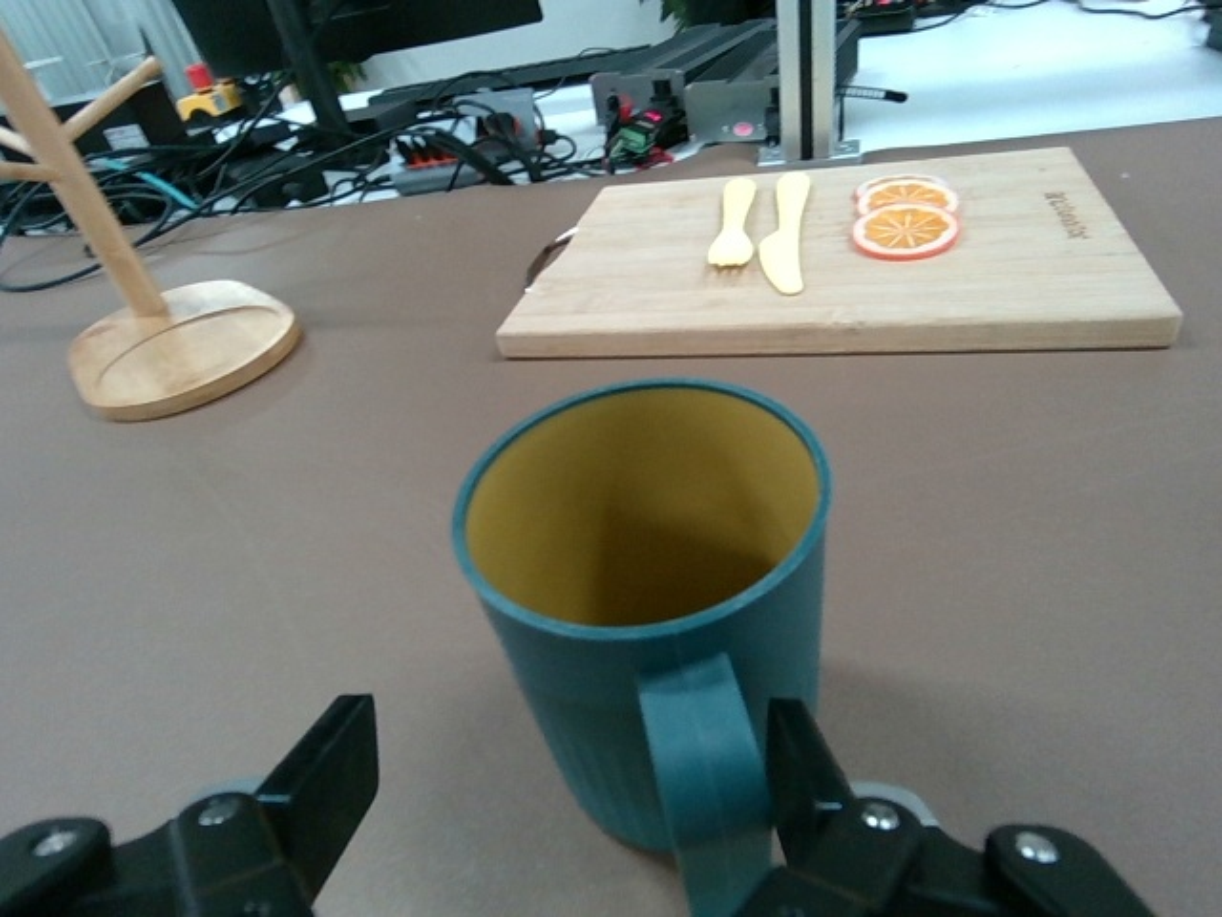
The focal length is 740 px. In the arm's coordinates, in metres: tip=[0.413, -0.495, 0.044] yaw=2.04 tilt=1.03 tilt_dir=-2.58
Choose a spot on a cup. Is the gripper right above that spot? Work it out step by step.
Cup: at (638, 526)
Going straight down, the gripper lands at: (570, 746)
Offset right in the image ≈ 0.018 m
Offset up in the image ≈ 0.063 m
Image right, in the arm's axes = (cos(yaw), sin(yaw)) = (cos(2.04), sin(2.04)) = (-0.452, 0.892)
Image up, in the arm's axes = (-sin(yaw), cos(yaw)) = (-0.892, -0.452)
Move = offset right · image right + offset up · image up = 0.018 · (-0.452, 0.892) + 0.063 · (-0.892, -0.452) = (-0.064, -0.012) m
New position = tip + move = (0.413, -0.495) + (-0.064, -0.012) = (0.349, -0.507) m
Length of the move = √((-0.064)² + (-0.012)²) = 0.065 m
Lined up (within 0.02 m)? 0.065 ≥ 0.02, so no
